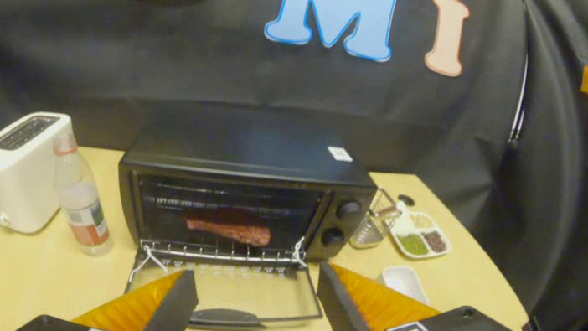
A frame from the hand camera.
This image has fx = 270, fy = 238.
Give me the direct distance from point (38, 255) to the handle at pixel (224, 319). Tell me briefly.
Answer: Just about 34.5 cm.
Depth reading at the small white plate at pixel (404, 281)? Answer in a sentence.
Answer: I'd estimate 41.3 cm.
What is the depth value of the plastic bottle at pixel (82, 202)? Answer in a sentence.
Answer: I'd say 27.5 cm.
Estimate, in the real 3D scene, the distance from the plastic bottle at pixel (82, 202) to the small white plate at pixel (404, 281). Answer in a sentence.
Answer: It's about 53.4 cm.
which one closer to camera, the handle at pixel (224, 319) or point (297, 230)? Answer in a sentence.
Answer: The handle at pixel (224, 319) is closest.
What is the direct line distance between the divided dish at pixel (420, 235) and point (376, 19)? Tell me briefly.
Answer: ~62.4 cm
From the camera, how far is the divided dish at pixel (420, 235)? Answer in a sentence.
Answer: I'd say 55.8 cm.
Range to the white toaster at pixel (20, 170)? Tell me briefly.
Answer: Estimated at 26.0 cm.
